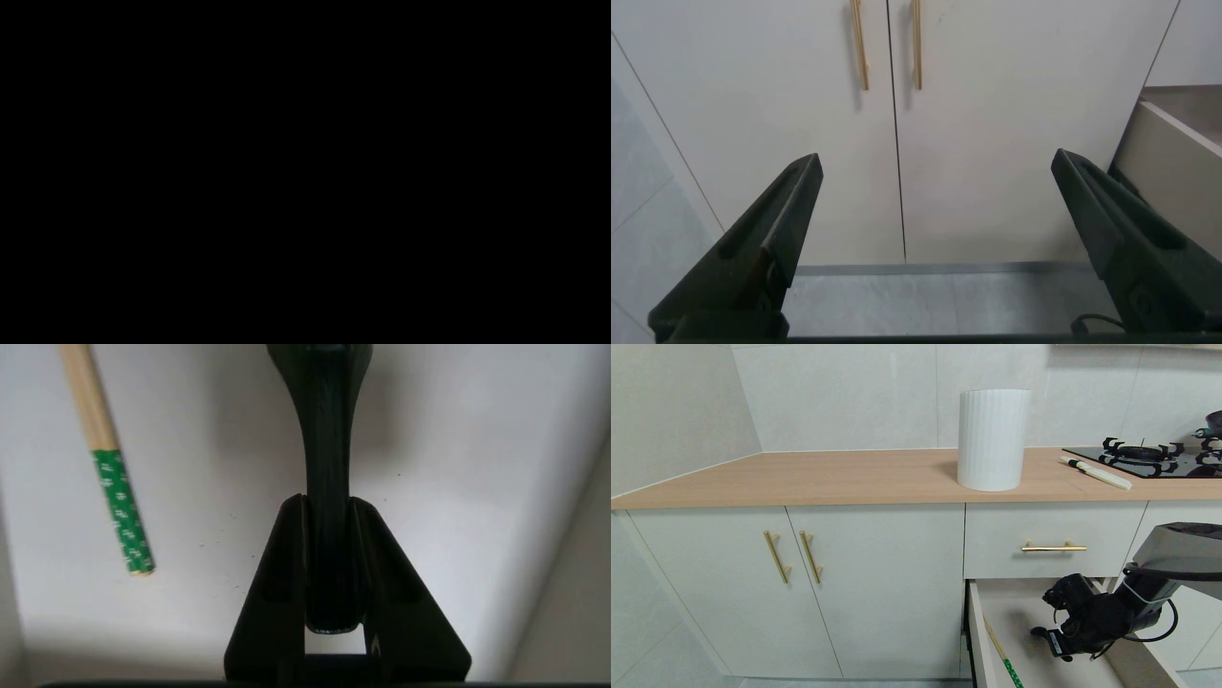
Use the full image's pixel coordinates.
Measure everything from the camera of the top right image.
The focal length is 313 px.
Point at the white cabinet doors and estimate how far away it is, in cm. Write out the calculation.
Pixel: (994, 124)
Opposite edges: (897, 131), (1123, 131)
Apparent size = 1123 - 897 = 226 px
Physical size: about 40.5 cm
Depth = focal length * physical size / apparent size = 313 * 40.5 / 226 = 56.1 cm
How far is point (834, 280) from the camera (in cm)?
87.1
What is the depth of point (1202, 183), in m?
0.43
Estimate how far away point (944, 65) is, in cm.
48.0
